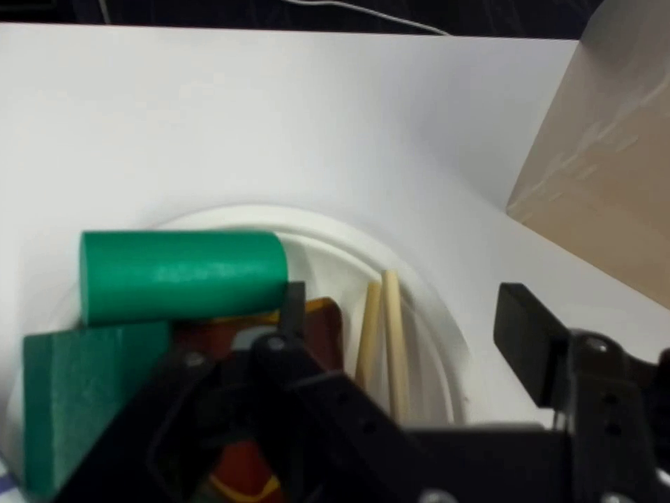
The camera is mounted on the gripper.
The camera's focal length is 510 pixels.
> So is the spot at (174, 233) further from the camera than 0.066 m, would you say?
Yes
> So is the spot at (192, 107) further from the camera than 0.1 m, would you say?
Yes
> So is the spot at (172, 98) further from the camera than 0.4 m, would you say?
No
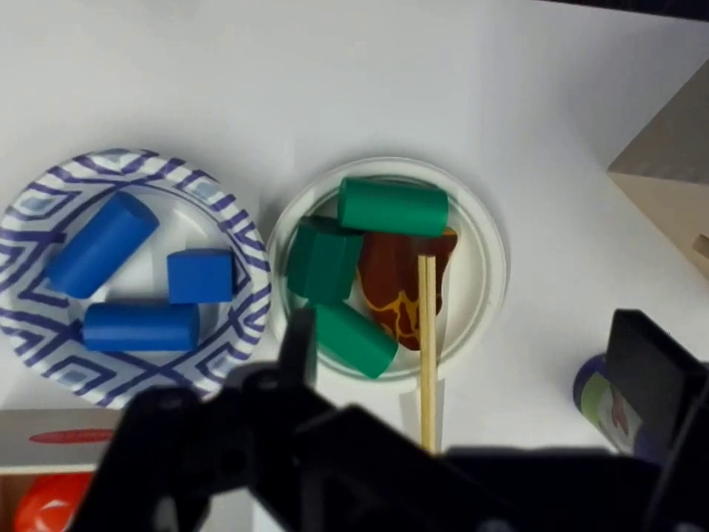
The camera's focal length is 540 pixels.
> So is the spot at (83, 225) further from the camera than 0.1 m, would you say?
Yes
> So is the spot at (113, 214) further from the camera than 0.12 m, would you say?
Yes
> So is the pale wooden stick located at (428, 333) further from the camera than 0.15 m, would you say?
Yes
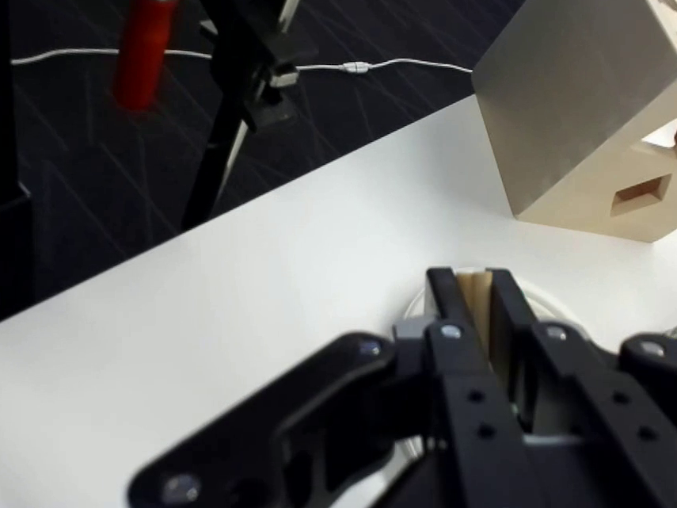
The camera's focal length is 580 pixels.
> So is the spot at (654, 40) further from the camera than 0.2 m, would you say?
Yes
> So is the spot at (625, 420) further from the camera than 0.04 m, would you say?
Yes
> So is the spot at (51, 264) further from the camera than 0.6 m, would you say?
Yes
